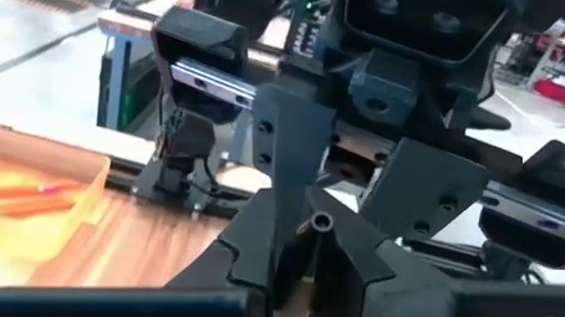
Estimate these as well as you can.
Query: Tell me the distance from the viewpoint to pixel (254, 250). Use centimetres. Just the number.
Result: 7.1
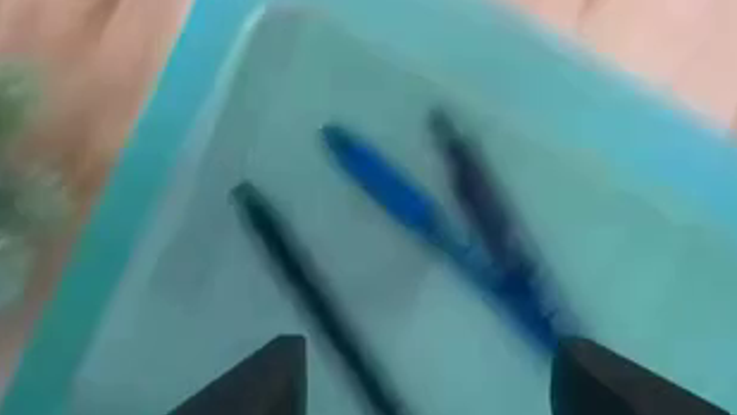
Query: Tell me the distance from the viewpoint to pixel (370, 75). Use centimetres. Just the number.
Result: 27.4
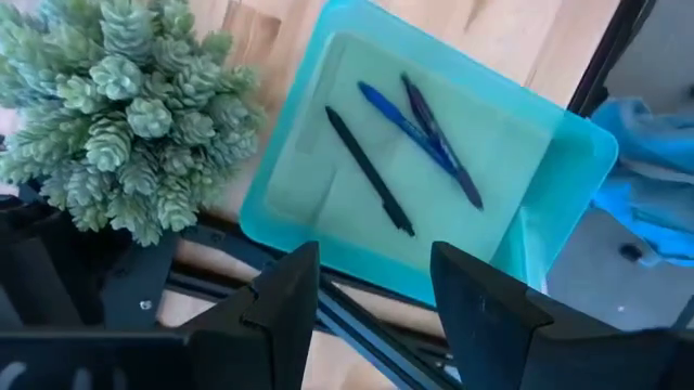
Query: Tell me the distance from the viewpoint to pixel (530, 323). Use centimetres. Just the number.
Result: 6.1
